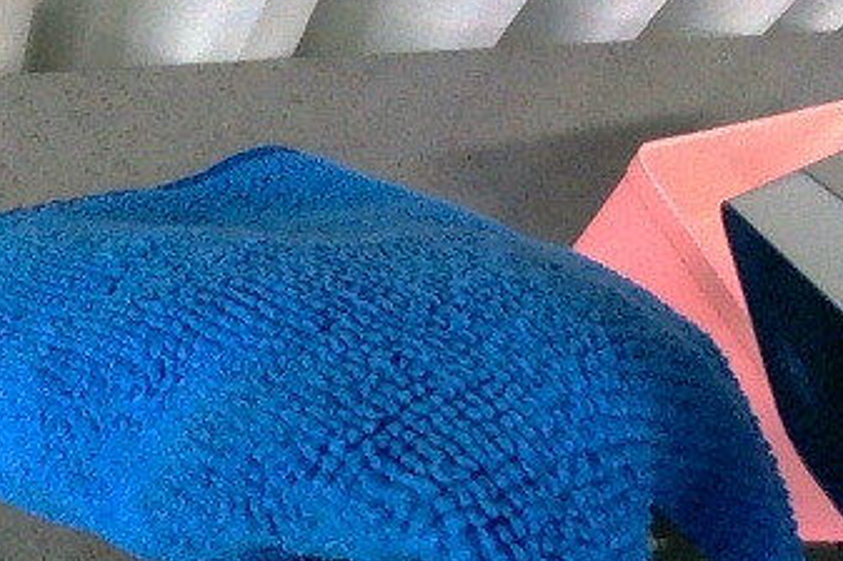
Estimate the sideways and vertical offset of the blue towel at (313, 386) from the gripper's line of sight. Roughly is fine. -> 2cm left, 2cm up.
